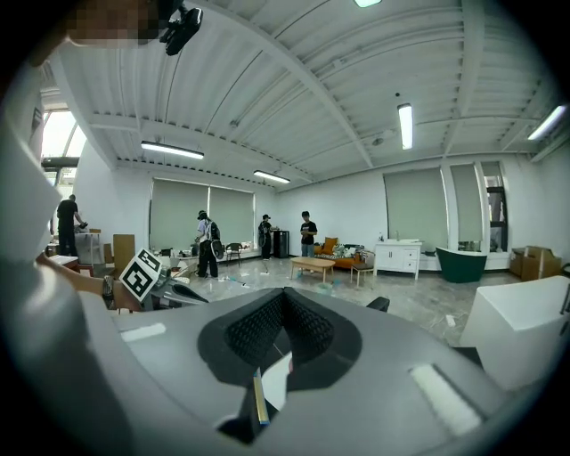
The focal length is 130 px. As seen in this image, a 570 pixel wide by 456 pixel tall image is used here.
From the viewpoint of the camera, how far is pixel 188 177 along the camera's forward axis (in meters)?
3.496

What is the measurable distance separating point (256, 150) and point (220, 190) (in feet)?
7.261

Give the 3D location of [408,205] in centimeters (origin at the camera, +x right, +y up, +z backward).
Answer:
(310.0, 45.5, -268.0)

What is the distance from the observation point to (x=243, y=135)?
87.93 inches

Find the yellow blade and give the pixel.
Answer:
[259, 402]

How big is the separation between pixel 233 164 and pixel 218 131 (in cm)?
139.1

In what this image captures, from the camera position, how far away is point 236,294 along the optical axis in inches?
84.12

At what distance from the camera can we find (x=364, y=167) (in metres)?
3.166

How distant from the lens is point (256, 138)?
2353 mm

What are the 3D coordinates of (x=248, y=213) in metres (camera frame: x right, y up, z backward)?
(-1.357, 0.378, -4.941)

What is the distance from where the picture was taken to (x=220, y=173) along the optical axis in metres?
3.883

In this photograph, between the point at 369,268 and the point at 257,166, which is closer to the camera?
the point at 369,268

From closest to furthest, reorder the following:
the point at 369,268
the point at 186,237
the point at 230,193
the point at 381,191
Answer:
the point at 369,268
the point at 381,191
the point at 186,237
the point at 230,193

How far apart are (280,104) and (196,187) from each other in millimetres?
3570

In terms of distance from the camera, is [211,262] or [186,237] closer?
[211,262]

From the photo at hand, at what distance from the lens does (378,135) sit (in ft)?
6.216

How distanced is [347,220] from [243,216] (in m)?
3.523

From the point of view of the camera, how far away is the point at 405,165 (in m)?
2.640
